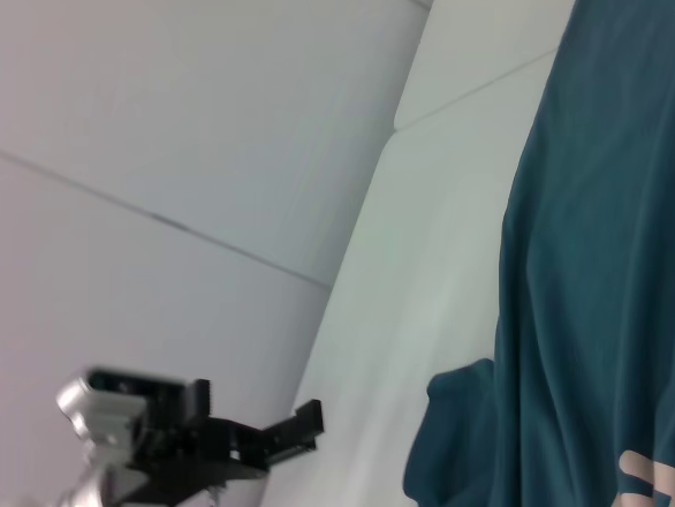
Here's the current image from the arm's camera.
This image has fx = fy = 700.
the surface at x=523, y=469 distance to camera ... 15.9 inches.
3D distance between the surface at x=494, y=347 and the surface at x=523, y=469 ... 4.1 inches.
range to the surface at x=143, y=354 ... 33.8 inches.
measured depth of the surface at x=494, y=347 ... 19.3 inches.
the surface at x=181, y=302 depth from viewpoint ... 34.2 inches.
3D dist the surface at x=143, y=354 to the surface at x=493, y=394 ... 20.7 inches.
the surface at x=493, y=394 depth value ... 18.0 inches.
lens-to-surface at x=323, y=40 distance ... 36.1 inches.
